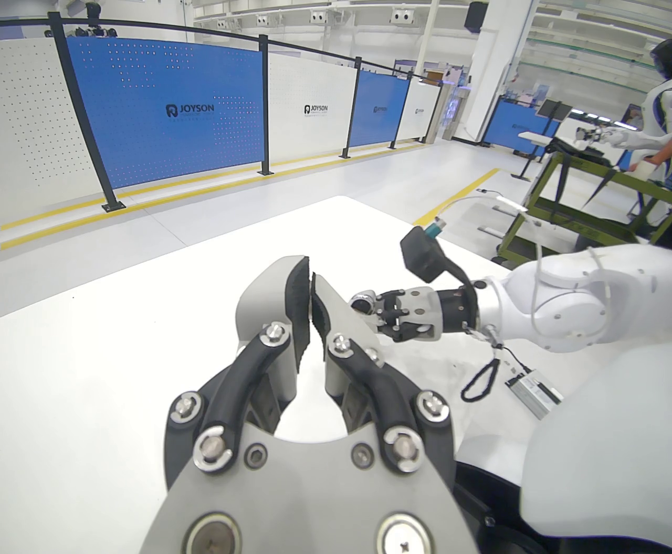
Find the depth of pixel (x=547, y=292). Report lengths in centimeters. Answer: 25 centimetres.
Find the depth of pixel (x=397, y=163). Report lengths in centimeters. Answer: 355 centimetres.
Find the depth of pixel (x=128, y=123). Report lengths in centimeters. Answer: 165 centimetres.
